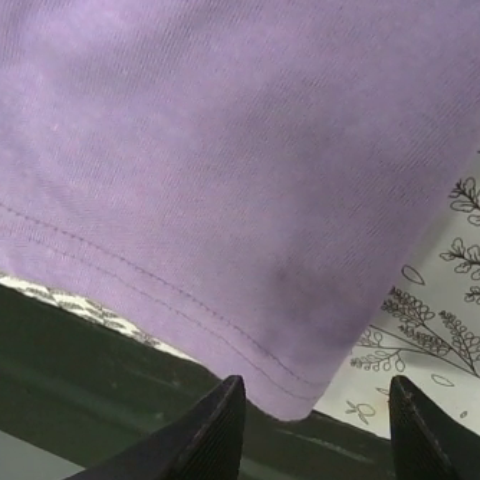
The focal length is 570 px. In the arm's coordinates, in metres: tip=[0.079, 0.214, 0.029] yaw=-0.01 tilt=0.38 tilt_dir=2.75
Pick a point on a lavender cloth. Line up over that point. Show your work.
Lavender cloth: pixel (216, 151)
Going straight down, the gripper lands at: (331, 359)
Gap right in the image ≈ -0.029 m
Gap up in the image ≈ 0.057 m
Image right, in the arm's axes = (cos(yaw), sin(yaw)) = (cos(-0.01), sin(-0.01)) = (1.000, -0.010)
Image up, in the arm's axes = (-sin(yaw), cos(yaw)) = (0.010, 1.000)
Move = gap right × image right + gap up × image up = -0.029 × (1.000, -0.010) + 0.057 × (0.010, 1.000) = (-0.028, 0.057) m
New position = tip + move = (0.079, 0.214) + (-0.028, 0.057) = (0.051, 0.271) m
Distance to move = √((-0.028)² + 0.057²) = 0.064 m
Already lined up (within 0.02 m)? 0.064 ≥ 0.02, so no
